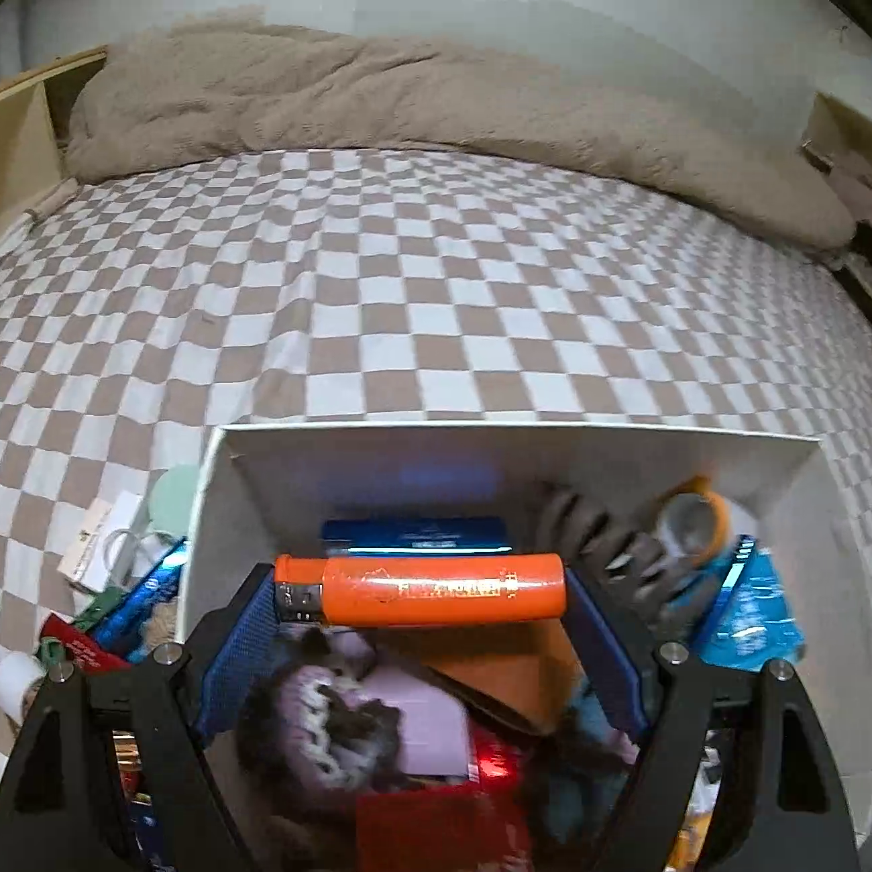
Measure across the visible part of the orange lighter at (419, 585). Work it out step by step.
True span ≈ 2.0 cm
Opposite edges: (419, 556), (420, 628)
Span in pixels = √((420 - 419)² + (628 - 556)²) = 72 px
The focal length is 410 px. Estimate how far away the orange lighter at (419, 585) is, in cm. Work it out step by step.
Distance from the camera = focal length × true span / span in pixels = 410 × 2.0 / 72 = 11.4 cm
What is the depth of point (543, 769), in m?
0.115
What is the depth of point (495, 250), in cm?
38.8
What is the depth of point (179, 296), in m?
0.316
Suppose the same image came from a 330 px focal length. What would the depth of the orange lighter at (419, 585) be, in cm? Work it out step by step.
Distance from the camera = focal length × true span / span in pixels = 330 × 2.0 / 72 = 9.2 cm
